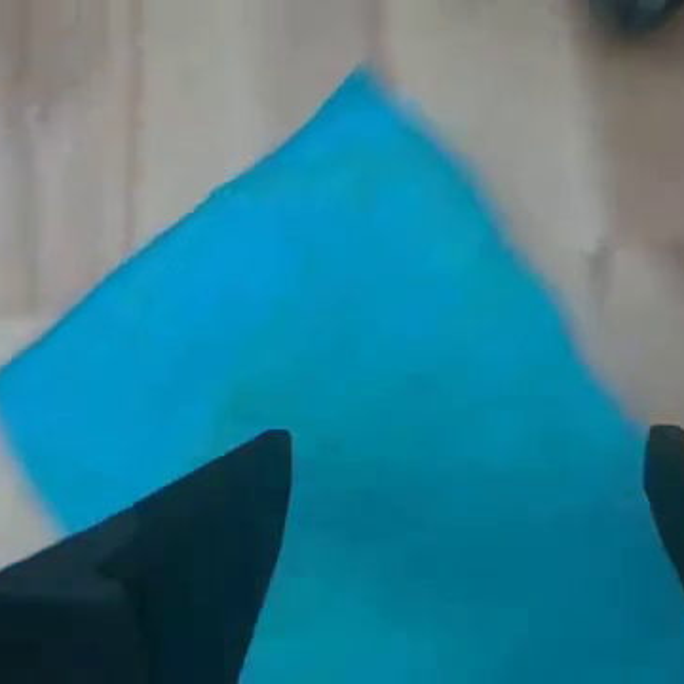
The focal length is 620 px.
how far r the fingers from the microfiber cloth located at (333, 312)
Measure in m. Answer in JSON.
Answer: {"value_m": 0.061}
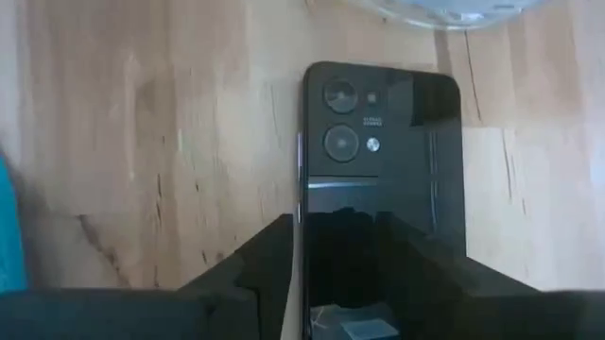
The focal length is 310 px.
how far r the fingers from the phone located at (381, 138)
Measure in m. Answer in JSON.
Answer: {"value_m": 0.044}
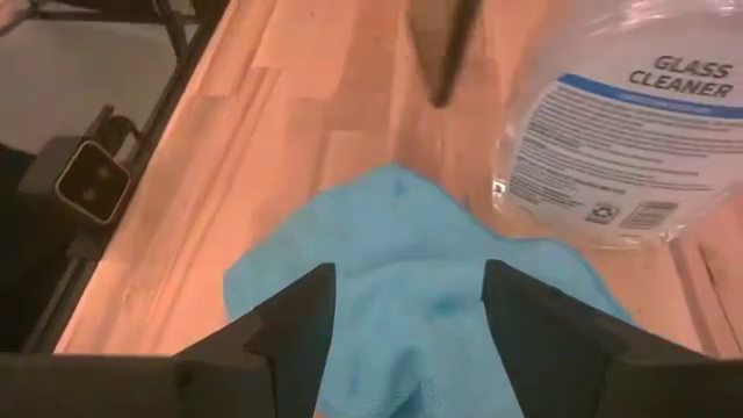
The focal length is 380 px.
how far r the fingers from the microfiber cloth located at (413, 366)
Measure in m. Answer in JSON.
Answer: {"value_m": 0.108}
